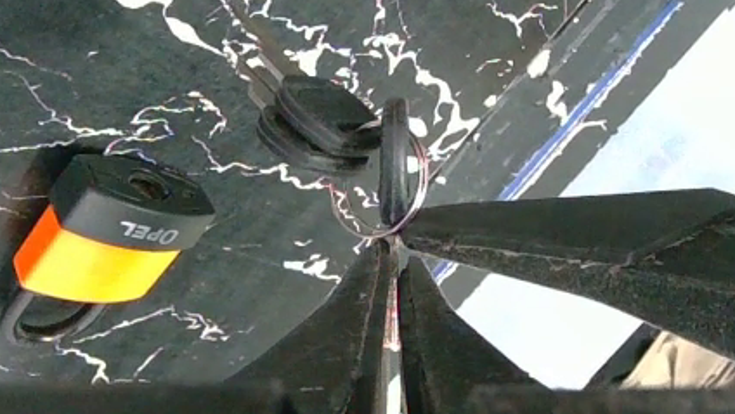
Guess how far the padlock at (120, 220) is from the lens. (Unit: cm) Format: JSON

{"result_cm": 18.9}

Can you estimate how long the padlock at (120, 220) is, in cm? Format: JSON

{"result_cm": 7.1}

